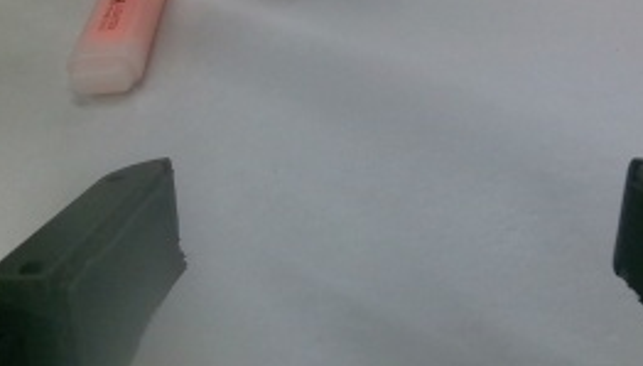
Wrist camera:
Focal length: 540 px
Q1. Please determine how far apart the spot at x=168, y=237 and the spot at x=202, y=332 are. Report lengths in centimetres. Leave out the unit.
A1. 5.2

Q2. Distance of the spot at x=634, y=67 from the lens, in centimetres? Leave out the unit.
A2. 17.9

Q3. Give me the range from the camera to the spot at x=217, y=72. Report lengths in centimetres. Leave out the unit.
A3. 19.6

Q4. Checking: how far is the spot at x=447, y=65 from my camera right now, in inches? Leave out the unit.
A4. 7.4

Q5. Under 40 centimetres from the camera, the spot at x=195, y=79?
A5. Yes

